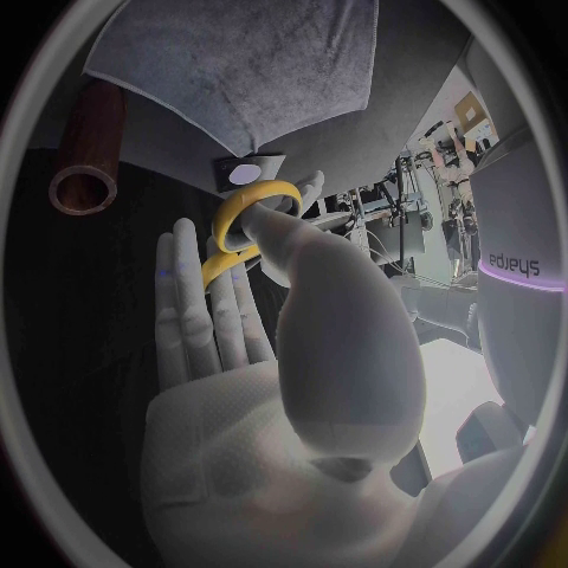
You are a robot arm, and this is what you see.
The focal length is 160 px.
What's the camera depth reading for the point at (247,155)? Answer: 30.9 cm
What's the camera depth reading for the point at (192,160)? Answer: 25.8 cm
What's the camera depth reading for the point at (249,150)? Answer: 29.2 cm
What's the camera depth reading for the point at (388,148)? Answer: 34.6 cm
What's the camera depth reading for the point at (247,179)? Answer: 39.4 cm
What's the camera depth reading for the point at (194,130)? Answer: 19.6 cm
